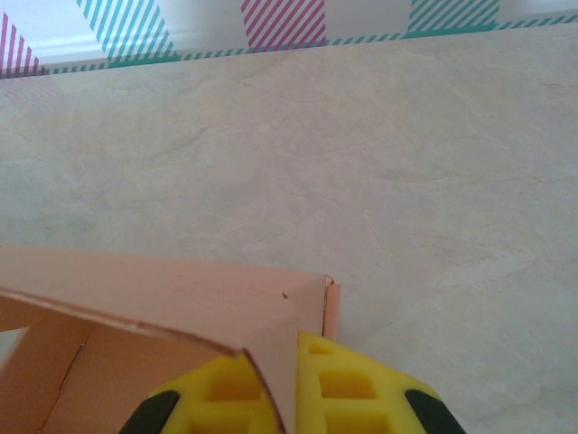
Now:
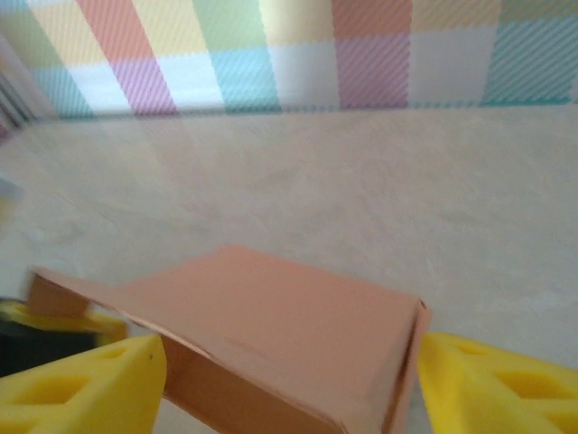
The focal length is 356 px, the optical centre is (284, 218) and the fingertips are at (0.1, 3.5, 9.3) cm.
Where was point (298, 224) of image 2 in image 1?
[210, 203]
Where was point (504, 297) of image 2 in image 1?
[458, 265]
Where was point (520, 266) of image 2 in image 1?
[471, 225]
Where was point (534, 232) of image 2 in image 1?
[481, 183]
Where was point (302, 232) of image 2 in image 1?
[215, 213]
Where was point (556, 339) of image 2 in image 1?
[518, 309]
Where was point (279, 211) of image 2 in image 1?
[185, 188]
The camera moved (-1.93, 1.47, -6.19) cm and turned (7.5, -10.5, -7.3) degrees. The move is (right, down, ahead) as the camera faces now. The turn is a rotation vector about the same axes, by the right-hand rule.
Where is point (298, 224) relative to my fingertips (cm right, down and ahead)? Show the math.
Same point in image 1: (210, 203)
Lens distortion: small
Corrected for the turn = (210, 203) rotated by (-7.5, 10.5, 7.3) degrees = (276, 245)
Disparity in x = 276 - 298 = -22 px
Pixels from centre = 276 - 284 = -8 px
Depth = (focal length × move right - pixels from centre × move ahead) / disparity = (356 × (-1.93) - (-8) × (-6.19)) / (-22) = (-687.08 - 49.52) / (-22) = -736.6 / (-22) = 33.5 cm
Right of the camera = (x - centre x) × depth / focal length = (298 - 284) × 33.5 / 356 = 1.3 cm
Down from the camera = (y - centre y) × depth / focal length = (224 - 218) × 33.5 / 356 = 0.6 cm
From the fingertips = (right, down, depth) - fingertips = (1.3, 0.6, 33.5) - (0.1, 3.5, 9.3) = (1.2, -2.9, 24.2) cm
Between the fingers? no
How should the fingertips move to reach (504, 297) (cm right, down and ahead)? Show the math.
Same point in image 1: (458, 265)
Lens distortion: small
Corrected for the turn = (458, 265) rotated by (-7.5, 10.5, 7.3) degrees = (543, 352)
Disparity in y = 352 - 297 = 55 px
Pixels from centre = 352 - 218 = 134 px
Depth = (focal length × move down - pixels from centre × move ahead) / disparity = (356 × 1.47 - 134 × (-6.19)) / 55 = (523.32 - (-829.46)) / 55 = 1352.78 / 55 = 24.6 cm
Right of the camera ≈ 15.4 cm
Down from the camera ≈ 5.5 cm
From the fingertips = (right, down, depth) - fingertips = (15.4, 5.5, 24.6) - (0.1, 3.5, 9.3) = (15.3, 2.0, 15.3) cm
Between the fingers? no
